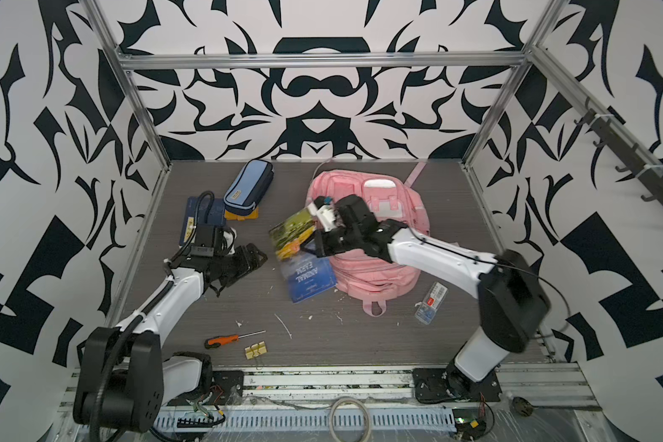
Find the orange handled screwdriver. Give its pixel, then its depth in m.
(211, 343), 0.803 m
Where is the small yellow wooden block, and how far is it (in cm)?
(252, 351), 78.6 cm
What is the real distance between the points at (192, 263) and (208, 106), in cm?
65.1
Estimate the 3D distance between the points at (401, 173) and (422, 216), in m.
0.212
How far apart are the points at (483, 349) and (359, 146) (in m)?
0.829
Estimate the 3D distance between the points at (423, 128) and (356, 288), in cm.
66.1
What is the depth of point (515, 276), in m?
0.502
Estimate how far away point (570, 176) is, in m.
0.812
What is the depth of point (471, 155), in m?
1.239
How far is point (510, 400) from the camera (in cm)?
72.6
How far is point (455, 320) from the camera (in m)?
0.855
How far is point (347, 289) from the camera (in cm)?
88.2
